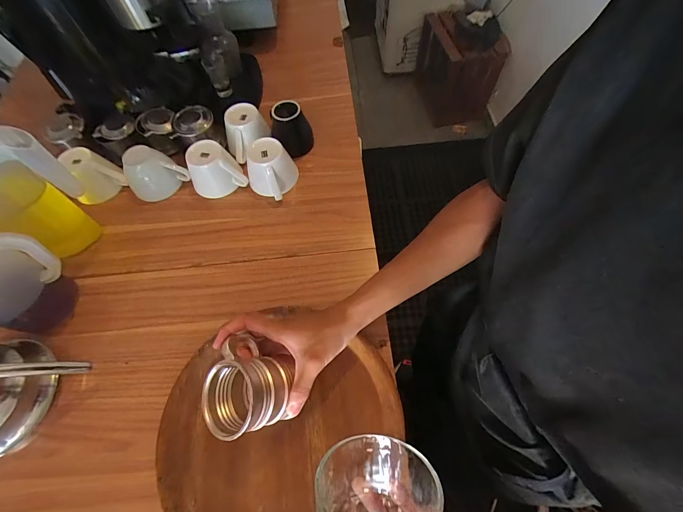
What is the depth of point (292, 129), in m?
0.542
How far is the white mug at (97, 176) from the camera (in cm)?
56.5
